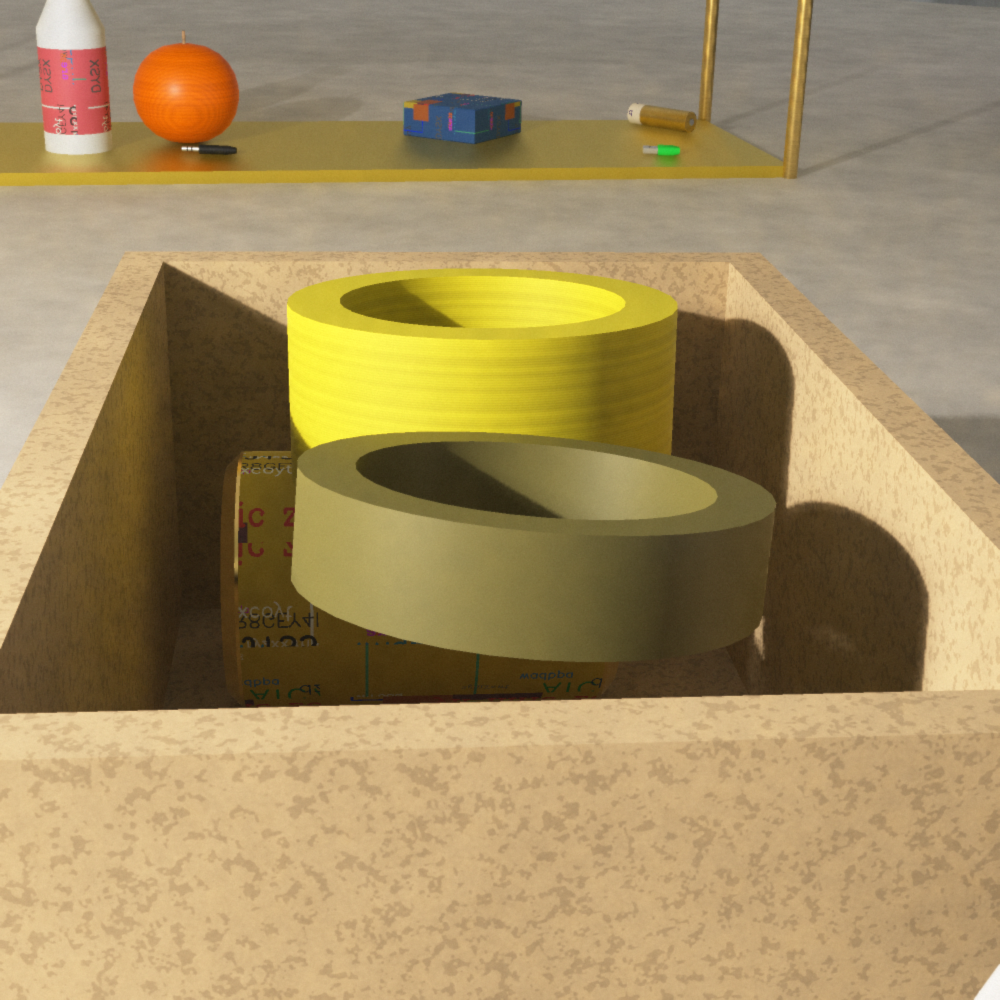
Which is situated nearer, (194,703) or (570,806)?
(570,806)

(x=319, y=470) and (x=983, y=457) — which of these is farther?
(x=983, y=457)

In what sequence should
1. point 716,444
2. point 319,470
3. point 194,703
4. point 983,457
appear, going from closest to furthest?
1. point 319,470
2. point 194,703
3. point 716,444
4. point 983,457

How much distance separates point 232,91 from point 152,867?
3.722ft

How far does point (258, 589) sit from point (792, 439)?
149mm

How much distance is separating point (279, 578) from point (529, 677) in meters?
0.075

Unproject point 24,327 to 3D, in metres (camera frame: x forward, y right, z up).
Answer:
(0.839, -0.249, 0.090)

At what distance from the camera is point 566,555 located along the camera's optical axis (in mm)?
290

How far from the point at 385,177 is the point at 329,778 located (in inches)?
40.97

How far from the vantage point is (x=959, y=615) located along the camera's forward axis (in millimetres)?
317

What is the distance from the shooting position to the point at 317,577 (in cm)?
31.4

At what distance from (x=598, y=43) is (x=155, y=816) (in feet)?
6.685

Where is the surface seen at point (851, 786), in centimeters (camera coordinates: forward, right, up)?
(23.6, 5.2, -4.2)

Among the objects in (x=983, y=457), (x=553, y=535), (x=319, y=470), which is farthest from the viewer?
(x=983, y=457)

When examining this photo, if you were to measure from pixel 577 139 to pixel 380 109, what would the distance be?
274 millimetres

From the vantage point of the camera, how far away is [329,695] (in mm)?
449

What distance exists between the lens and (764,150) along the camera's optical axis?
4.589ft

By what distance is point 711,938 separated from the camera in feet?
0.800

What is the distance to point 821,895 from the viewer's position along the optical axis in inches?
9.55

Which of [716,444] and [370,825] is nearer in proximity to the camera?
[370,825]

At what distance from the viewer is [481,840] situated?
0.233 meters

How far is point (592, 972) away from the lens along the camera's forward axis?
24.4cm

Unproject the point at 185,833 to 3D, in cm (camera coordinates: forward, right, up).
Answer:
(22.8, -4.5, -4.7)
